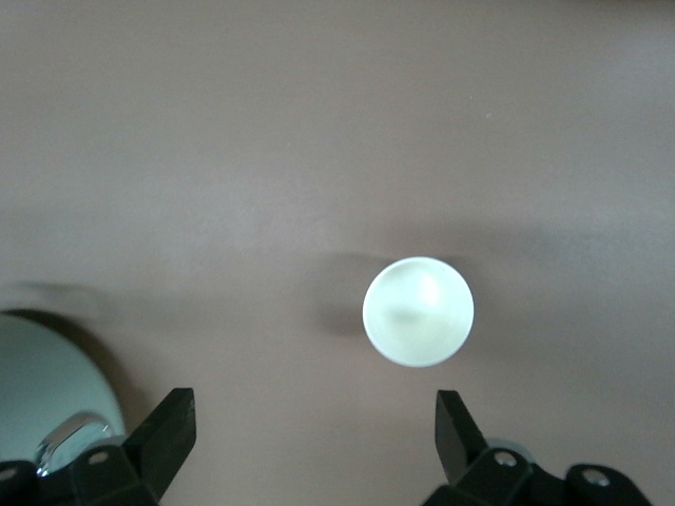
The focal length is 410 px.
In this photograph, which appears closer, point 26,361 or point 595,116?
point 26,361

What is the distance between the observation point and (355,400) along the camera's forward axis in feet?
1.24

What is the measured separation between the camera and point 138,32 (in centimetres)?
36.8

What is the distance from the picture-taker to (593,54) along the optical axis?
1.138 feet

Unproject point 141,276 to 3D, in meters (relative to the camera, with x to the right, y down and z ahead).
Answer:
(-0.187, 0.018, 0.383)

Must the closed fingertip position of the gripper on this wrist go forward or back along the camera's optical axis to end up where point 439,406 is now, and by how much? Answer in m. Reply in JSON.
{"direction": "back", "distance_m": 0.021}

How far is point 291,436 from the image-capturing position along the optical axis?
0.38m

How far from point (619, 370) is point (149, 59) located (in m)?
0.51

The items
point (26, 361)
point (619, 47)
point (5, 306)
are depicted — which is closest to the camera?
point (26, 361)

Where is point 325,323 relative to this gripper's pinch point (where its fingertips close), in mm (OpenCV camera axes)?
(-4, -2, 211)

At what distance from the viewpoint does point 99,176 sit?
1.243ft

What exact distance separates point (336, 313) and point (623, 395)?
0.27m

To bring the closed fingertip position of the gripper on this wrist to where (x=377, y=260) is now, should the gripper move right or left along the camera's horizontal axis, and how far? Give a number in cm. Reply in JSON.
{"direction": "right", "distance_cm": 4.3}

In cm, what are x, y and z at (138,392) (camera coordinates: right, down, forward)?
(-19.4, 13.0, 39.0)

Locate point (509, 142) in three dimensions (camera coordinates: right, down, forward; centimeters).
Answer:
(14.8, -10.0, 35.6)

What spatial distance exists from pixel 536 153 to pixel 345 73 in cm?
18.2

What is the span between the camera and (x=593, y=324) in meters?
0.36

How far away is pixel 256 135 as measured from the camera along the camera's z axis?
36.8 cm

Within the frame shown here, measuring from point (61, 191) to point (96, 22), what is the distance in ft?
0.52

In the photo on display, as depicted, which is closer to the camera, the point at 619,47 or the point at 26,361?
the point at 26,361

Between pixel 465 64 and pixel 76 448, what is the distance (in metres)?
0.44

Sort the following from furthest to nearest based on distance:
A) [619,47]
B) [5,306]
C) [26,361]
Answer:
[5,306] > [619,47] > [26,361]

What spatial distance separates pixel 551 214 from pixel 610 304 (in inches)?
3.77

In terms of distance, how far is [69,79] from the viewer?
1.229ft

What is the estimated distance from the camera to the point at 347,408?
0.38 m

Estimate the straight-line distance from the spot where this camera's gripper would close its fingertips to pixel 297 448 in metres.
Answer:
0.25

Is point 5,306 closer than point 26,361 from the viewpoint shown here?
No
